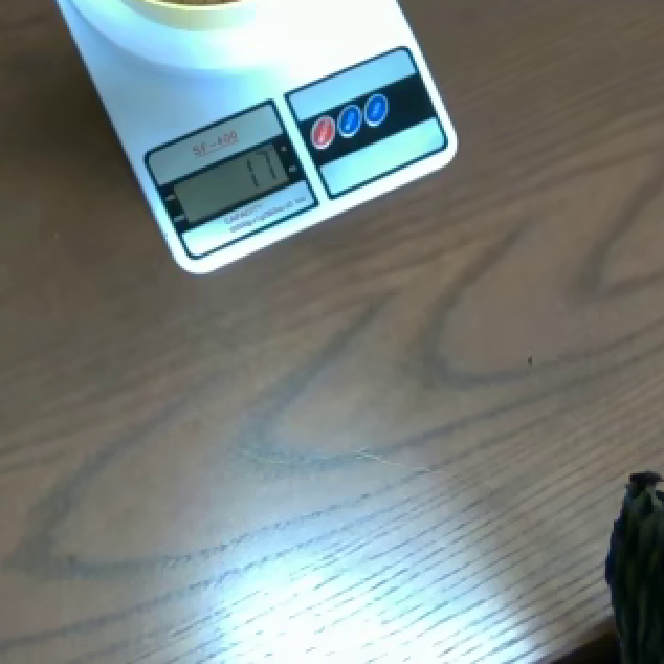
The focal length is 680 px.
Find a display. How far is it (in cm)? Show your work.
Position in the image: (250, 174)
Edge pixels: (182, 205), (282, 161)
Span in pixels = √((282 - 182)² + (205 - 161)²) = 109 px
True span ≈ 5.2 cm
Distance from the camera = focal length · true span / span in pixels = 680 · 5.2 / 109 = 32.4 cm
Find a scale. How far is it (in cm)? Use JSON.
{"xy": [277, 112], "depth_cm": 32.5}
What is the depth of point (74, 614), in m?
0.311
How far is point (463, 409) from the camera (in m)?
0.341
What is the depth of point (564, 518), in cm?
34.0
